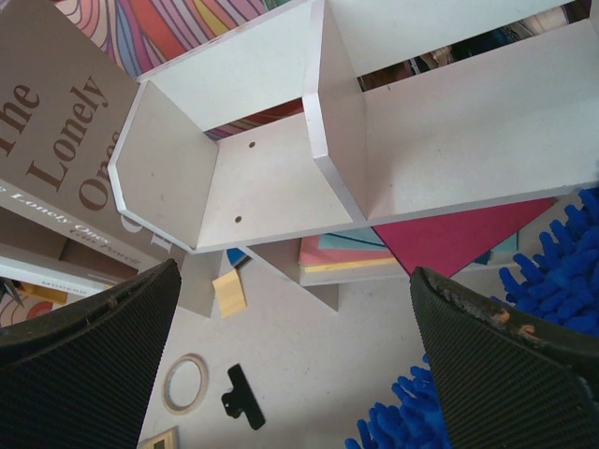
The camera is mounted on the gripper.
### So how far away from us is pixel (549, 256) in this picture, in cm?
Roughly 22.1 centimeters.

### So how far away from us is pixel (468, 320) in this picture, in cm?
Roughly 10.1 centimeters.

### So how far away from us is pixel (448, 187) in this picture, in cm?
Roughly 28.0 centimeters.

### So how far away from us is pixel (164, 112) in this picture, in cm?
Roughly 37.7 centimeters.

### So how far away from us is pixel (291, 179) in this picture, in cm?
Roughly 36.4 centimeters.

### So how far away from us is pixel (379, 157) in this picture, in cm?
Roughly 32.3 centimeters.

